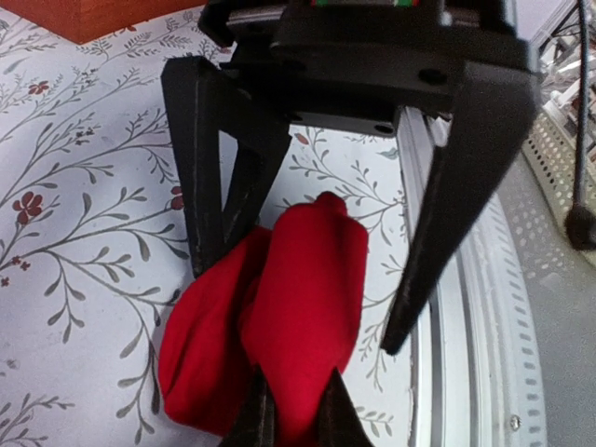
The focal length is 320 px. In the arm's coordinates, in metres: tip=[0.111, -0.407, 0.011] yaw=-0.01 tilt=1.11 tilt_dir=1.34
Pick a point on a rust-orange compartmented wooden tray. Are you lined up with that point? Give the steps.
Rust-orange compartmented wooden tray: at (81, 20)
Where the gripper would land, going straight down: (296, 379)
Gap right in the picture ≈ -0.157 m
Gap up in the picture ≈ 0.185 m
Picture right, in the arm's axes = (cos(yaw), sin(yaw)) = (cos(-0.01), sin(-0.01)) = (1.000, -0.010)
Picture up, in the arm's axes = (-sin(yaw), cos(yaw)) = (0.010, 1.000)
Move = gap right · picture right + gap up · picture up = -0.157 · (1.000, -0.010) + 0.185 · (0.010, 1.000) = (-0.155, 0.187) m
New position = tip + move = (0.111, -0.407) + (-0.155, 0.187) = (-0.044, -0.220) m
Distance to move = √((-0.155)² + 0.187²) = 0.243 m
Lined up (within 0.02 m)? 0.243 ≥ 0.02, so no
